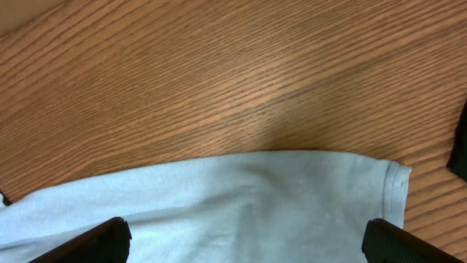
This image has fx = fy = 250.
Input: Measure the sideways offset of the fabric seen at x=251, y=216 from the jaws. (in millimetres) Number only. Count right as positive.
Output: 4
Input: Camera-to-fabric seen at x=251, y=216 range? (in millimetres) Number only.
Output: 226
